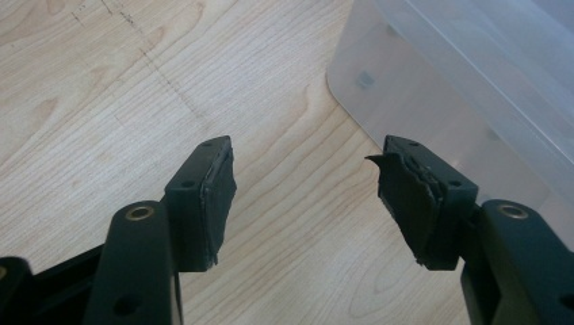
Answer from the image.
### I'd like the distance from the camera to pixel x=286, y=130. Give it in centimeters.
19.8 cm.

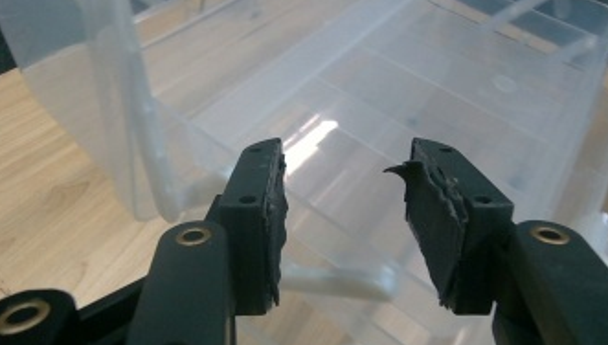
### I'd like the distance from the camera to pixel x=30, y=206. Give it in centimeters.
33.0 cm.

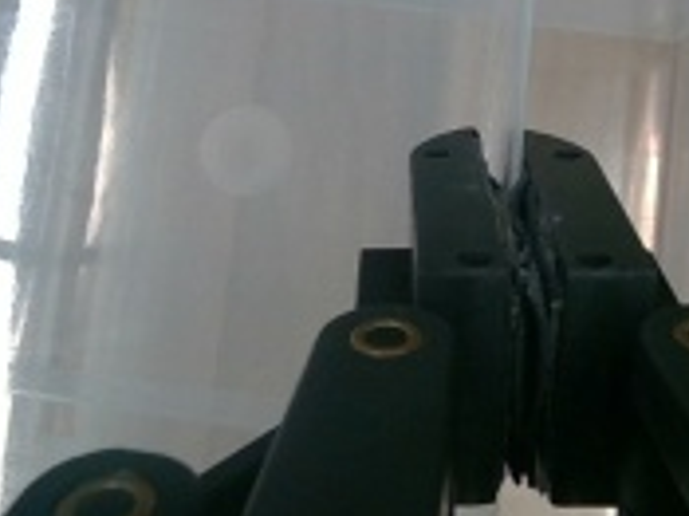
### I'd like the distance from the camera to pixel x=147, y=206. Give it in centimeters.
26.7 cm.

